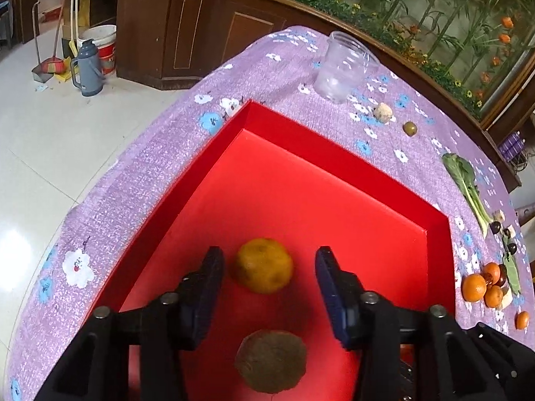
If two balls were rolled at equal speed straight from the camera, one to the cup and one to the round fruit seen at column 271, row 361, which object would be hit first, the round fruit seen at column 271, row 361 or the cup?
the round fruit
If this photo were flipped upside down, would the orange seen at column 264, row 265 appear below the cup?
no
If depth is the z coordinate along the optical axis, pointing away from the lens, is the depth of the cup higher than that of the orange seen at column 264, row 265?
yes
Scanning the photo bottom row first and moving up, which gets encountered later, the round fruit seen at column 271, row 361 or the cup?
the cup
